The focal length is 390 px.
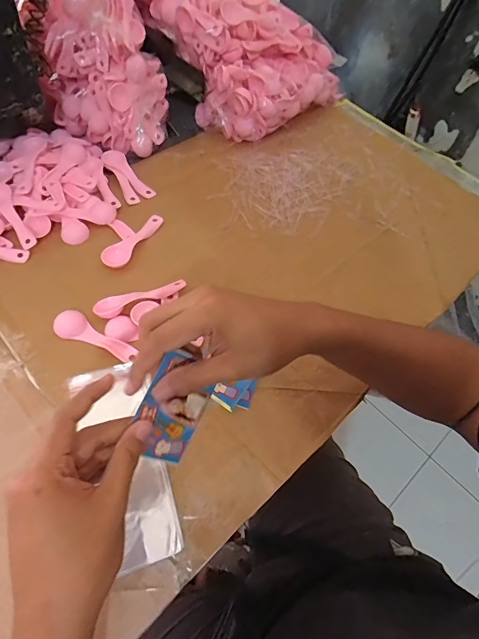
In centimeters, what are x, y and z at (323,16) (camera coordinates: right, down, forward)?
(24.8, -89.3, 114.0)

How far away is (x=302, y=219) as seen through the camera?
585 mm

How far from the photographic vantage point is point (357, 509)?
55.8 cm

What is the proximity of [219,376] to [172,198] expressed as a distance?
1.207ft

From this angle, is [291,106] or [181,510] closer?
[181,510]

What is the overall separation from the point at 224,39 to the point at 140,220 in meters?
0.328

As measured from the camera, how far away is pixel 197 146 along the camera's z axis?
678 millimetres

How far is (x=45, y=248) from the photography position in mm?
508

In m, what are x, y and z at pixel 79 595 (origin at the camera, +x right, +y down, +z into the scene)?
(-0.095, 0.164, 0.230)

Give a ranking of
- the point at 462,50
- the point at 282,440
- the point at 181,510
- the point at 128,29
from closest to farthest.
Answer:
the point at 181,510 → the point at 282,440 → the point at 128,29 → the point at 462,50

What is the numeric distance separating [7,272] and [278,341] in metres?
0.379

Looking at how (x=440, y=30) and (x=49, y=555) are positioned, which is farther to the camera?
(x=440, y=30)

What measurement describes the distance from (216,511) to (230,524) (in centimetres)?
1.7

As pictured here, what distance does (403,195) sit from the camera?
0.643 m

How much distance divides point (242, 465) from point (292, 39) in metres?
0.699

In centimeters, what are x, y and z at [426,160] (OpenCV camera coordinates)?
(34.7, -29.4, 72.6)

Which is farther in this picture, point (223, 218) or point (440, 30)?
point (440, 30)

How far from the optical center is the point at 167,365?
30.9 cm

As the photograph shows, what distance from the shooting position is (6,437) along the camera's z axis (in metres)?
0.372

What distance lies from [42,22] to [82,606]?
675 mm

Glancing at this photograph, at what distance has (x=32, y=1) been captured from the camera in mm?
512

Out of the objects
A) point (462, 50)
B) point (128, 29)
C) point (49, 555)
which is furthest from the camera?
point (462, 50)

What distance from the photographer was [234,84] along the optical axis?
610 mm
